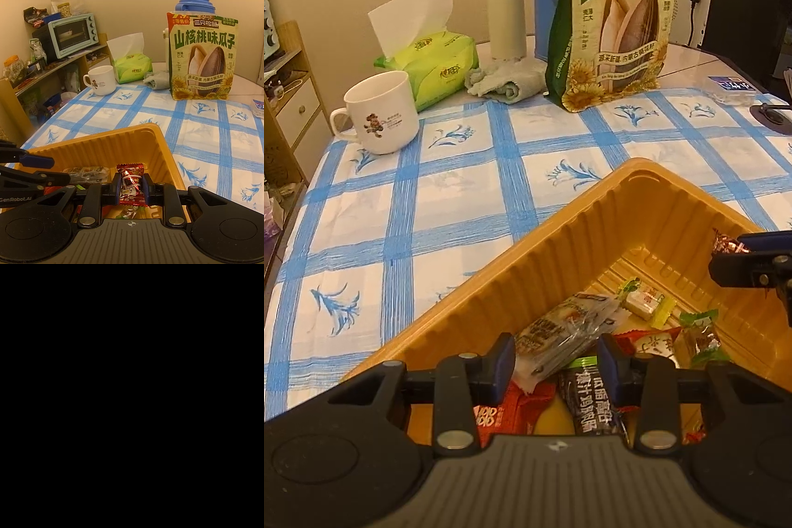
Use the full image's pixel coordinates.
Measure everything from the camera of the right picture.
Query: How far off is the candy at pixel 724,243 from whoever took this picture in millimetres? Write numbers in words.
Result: one hundred sixty-seven millimetres
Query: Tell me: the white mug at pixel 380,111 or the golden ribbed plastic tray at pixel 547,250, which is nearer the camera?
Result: the golden ribbed plastic tray
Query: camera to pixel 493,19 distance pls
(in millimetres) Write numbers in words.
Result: four hundred ninety-two millimetres
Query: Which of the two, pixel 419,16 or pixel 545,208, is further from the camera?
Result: pixel 419,16
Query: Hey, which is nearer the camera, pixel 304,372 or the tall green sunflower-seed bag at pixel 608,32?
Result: pixel 304,372
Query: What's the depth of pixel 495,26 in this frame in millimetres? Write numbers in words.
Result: five hundred one millimetres
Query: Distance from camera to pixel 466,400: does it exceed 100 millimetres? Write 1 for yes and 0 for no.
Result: 0
